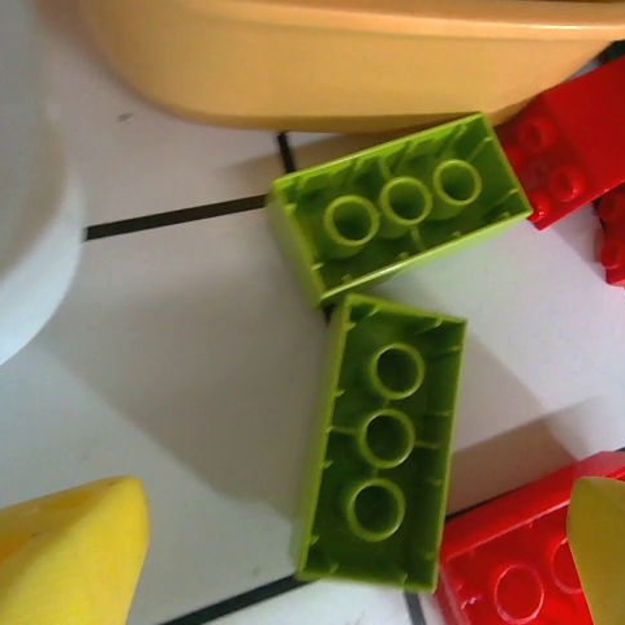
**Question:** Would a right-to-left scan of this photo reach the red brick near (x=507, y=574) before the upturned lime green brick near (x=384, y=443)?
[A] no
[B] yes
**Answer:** B

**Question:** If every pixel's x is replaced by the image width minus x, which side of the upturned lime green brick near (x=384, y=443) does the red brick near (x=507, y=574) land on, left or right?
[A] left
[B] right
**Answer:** A

